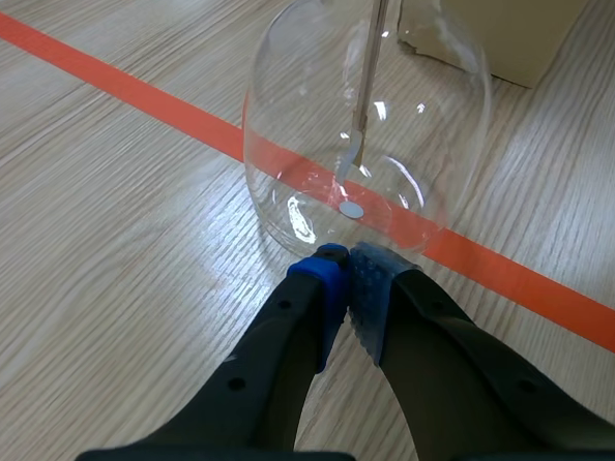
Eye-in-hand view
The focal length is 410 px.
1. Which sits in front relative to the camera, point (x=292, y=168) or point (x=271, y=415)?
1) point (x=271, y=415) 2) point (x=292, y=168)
1
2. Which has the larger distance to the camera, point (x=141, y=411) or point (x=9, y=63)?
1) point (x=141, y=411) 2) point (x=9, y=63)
2
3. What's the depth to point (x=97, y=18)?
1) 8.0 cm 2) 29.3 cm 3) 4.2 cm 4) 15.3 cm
2
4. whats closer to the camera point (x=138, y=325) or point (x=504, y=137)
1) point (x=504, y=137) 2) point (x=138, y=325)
2
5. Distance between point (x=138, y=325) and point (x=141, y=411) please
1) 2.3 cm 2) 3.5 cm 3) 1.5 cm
2
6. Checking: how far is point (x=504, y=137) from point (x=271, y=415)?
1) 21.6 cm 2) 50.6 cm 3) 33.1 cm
1
